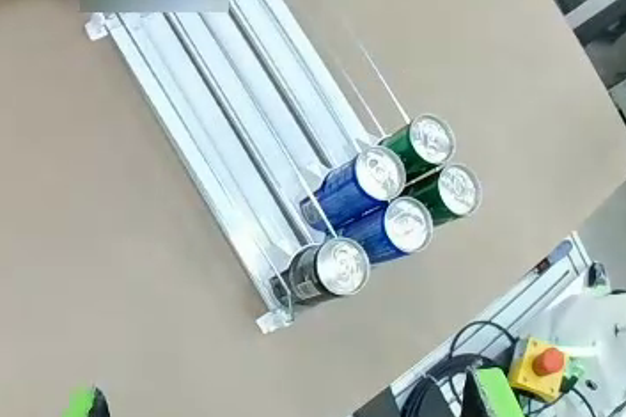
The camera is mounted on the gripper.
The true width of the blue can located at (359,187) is 49 millimeters.
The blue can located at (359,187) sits 568 millimeters from the camera.
